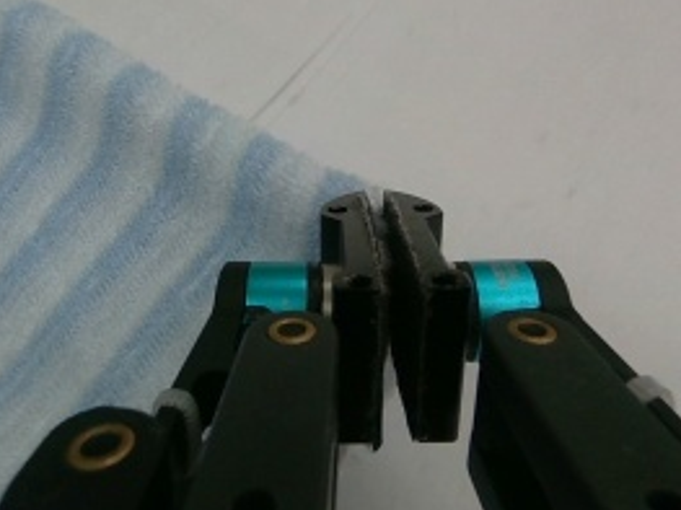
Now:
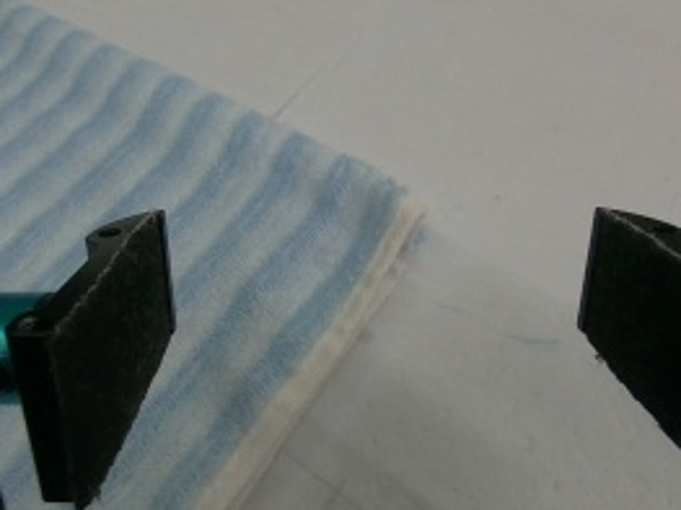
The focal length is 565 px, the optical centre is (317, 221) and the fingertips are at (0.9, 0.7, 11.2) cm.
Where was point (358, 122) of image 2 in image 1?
[391, 95]
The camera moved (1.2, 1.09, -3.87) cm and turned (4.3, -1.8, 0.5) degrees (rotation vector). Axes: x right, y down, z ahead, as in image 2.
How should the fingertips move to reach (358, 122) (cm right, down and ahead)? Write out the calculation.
In image 1: (391, 95)
Lens distortion: small
Corrected for the turn = (391, 95) rotated by (-4.3, 1.8, -0.5) degrees = (407, 138)
Parallax in x = 407 - 358 = 49 px
Pixels from centre = 407 - 317 = 90 px
Depth = (focal length × move right - pixels from centre × move ahead) / parallax = (565 × 1.2 - 90 × (-3.87)) / 49 = (678 - (-348.3)) / 49 = 1026.3 / 49 = 20.9 cm
Right of the camera = (x - centre x) × depth / focal length = (358 - 317) × 20.9 / 565 = 1.5 cm
Down from the camera = (y - centre y) × depth / focal length = (122 - 221) × 20.9 / 565 = -3.7 cm
Offset = (right, down, depth) - fingertips = (1.5, -3.7, 20.9) - (0.9, 0.7, 11.2) = (0.6, -4.4, 9.7) cm
Would the fingertips close on that exact spot? no
